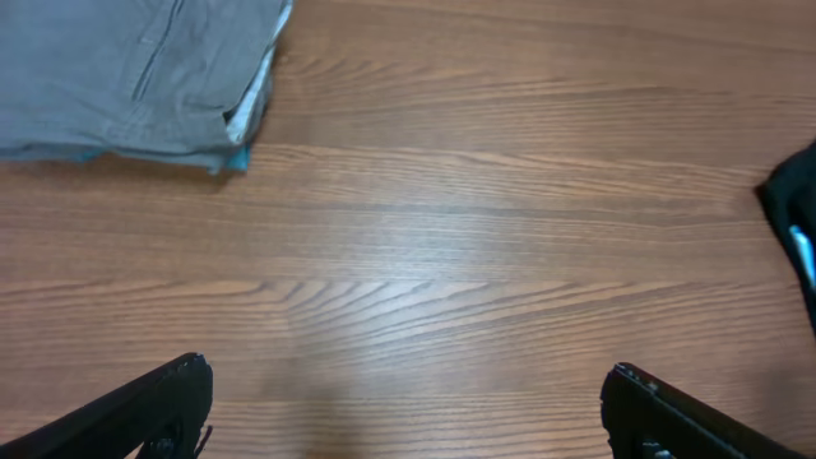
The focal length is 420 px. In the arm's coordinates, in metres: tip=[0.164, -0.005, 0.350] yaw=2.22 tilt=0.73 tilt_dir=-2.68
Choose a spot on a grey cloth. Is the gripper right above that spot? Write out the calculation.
Grey cloth: pixel (134, 75)
Where the gripper would land: (352, 348)
Gap right in the image ~ -0.225 m
Gap up in the image ~ 0.255 m
Image right, in the arm's axes = (cos(yaw), sin(yaw)) = (cos(2.22), sin(2.22)) = (-0.605, 0.797)
Image up, in the arm's axes = (-sin(yaw), cos(yaw)) = (-0.797, -0.605)
Move = gap right * image right + gap up * image up = -0.225 * (-0.605, 0.797) + 0.255 * (-0.797, -0.605) = (-0.067, -0.334) m
Goal = tip + move = (0.164, -0.005) + (-0.067, -0.334) = (0.097, -0.339) m
Length of the move = sqrt((-0.067)**2 + (-0.334)**2) = 0.341 m
Lined up (within 0.02 m)? 0.341 >= 0.02, so no
